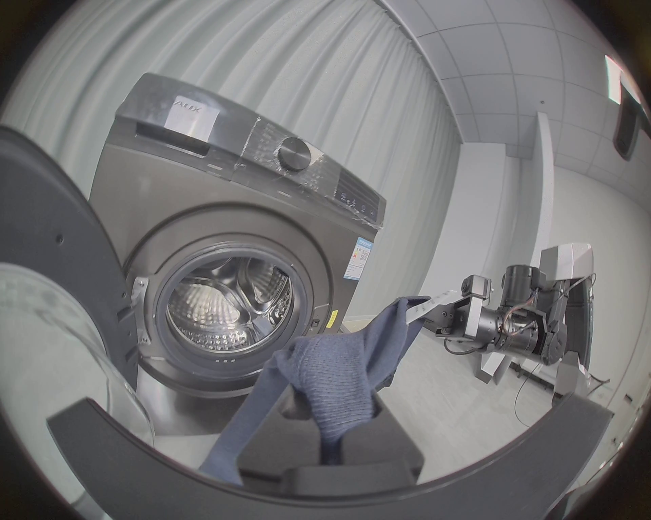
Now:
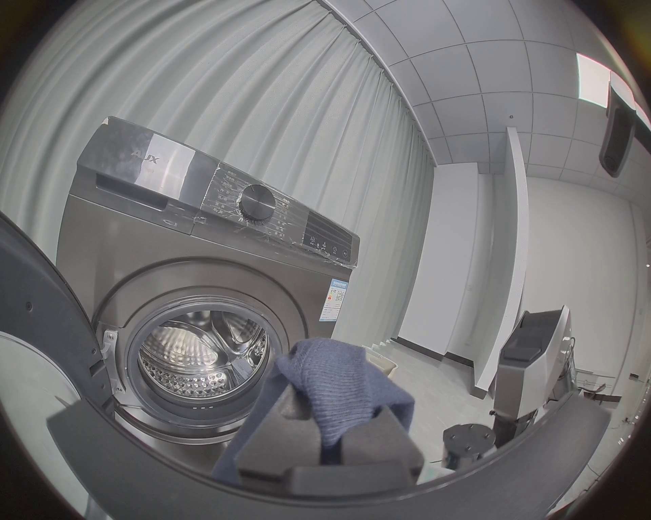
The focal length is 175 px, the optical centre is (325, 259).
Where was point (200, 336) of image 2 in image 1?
[225, 294]
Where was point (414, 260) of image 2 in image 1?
[433, 237]
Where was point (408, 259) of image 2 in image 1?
[427, 236]
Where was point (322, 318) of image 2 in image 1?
[347, 275]
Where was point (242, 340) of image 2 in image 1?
[264, 300]
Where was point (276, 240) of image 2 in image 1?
[311, 192]
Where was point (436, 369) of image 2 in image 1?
[445, 348]
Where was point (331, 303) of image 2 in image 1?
[355, 261]
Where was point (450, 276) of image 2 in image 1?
[468, 258]
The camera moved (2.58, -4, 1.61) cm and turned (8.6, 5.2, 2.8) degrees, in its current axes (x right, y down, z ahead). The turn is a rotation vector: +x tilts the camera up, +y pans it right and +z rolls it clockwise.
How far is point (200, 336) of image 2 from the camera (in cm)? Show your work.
Same point in image 1: (225, 294)
Lens distortion: too large to triangulate
Estimated depth ≈ 48.7 cm
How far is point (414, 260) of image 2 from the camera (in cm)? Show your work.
Same point in image 1: (433, 237)
Lens distortion: too large to triangulate
Estimated depth ≈ 219.5 cm
